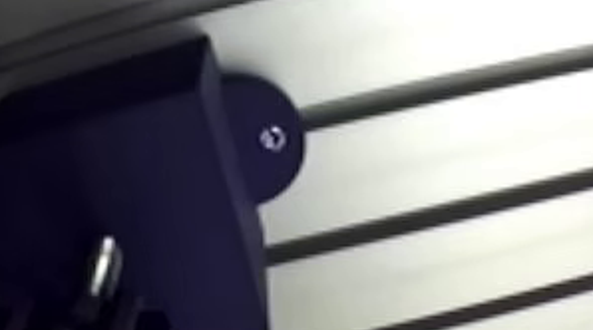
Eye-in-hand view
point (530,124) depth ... 10.9 inches.
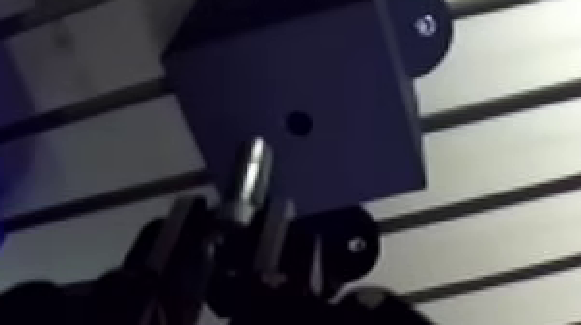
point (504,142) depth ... 13.0 inches.
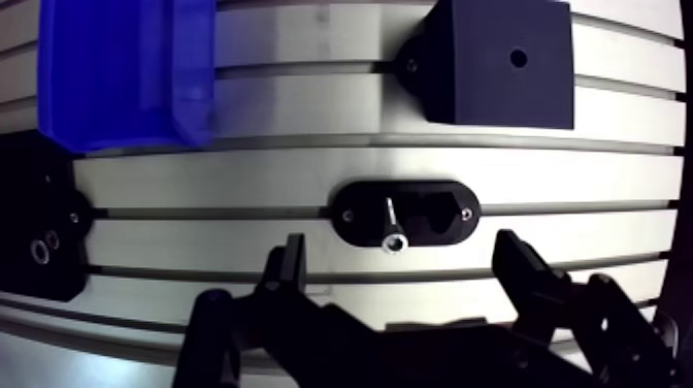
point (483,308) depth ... 11.4 inches.
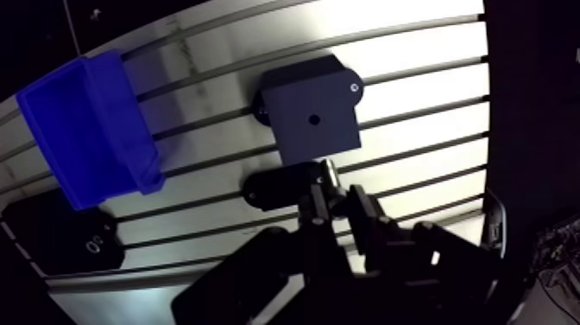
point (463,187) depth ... 16.0 inches.
